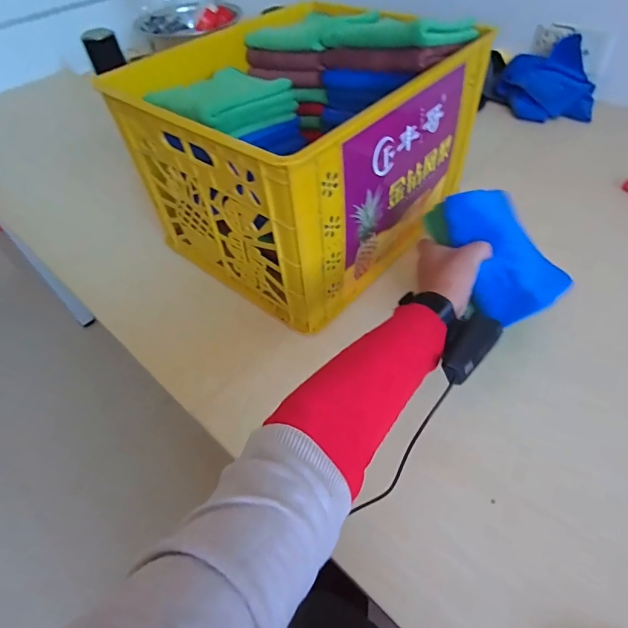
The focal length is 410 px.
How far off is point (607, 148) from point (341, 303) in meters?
0.784

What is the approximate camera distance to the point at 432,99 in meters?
0.545

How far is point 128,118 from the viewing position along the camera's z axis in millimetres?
579

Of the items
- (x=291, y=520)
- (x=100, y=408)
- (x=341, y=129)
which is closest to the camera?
(x=291, y=520)

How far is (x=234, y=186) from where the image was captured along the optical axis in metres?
0.500

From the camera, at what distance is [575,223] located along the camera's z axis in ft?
2.117

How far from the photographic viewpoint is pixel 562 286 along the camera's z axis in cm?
54.4

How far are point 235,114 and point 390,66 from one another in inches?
9.13

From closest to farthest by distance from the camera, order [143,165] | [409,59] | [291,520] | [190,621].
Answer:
[190,621] → [291,520] → [409,59] → [143,165]

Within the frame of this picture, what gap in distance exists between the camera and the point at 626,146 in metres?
0.919

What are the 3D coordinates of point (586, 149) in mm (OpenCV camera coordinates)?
(630, -379, 927)

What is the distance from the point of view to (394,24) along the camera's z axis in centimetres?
54.1

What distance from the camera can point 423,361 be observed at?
14.83 inches

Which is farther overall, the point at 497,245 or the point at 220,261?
the point at 220,261

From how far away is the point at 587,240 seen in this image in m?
0.623

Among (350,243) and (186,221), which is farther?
(186,221)

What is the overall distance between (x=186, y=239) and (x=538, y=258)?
56.0 cm

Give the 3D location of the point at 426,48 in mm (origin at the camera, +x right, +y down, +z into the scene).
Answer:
(153, -361, 545)

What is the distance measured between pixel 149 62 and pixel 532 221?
668mm

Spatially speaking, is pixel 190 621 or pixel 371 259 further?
pixel 371 259

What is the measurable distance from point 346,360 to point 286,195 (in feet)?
0.636

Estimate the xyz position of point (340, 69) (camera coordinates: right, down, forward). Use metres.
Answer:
(0.042, -0.386, 0.637)

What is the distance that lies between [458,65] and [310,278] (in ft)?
1.218
